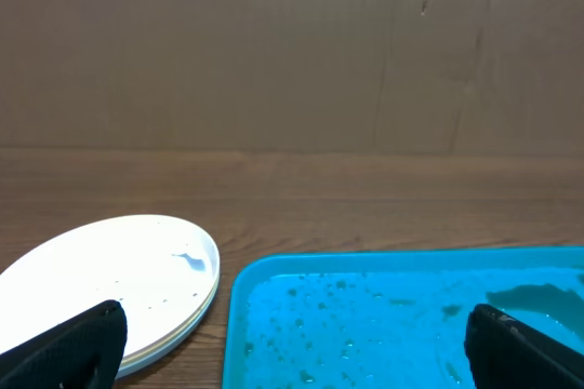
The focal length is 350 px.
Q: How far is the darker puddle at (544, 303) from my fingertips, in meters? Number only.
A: 0.332
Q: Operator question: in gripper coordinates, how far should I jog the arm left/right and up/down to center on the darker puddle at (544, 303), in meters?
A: right by 0.231 and down by 0.161
